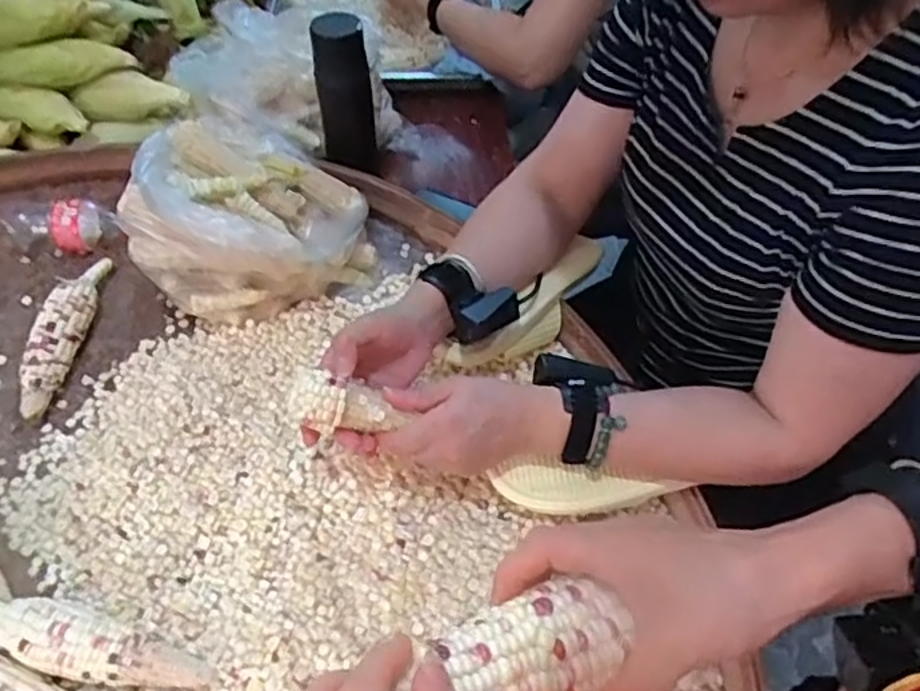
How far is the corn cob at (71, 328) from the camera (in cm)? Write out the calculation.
Opposite edges: (98, 260), (30, 420)
Actual span: about 18.9 cm
Span in the image = sqrt((98 - 30)^2 + (420 - 260)^2) = 174 px
Focal length: about 740 px
Depth = focal length * actual span / span in the image = 740 * 18.9 / 174 = 80.4 cm
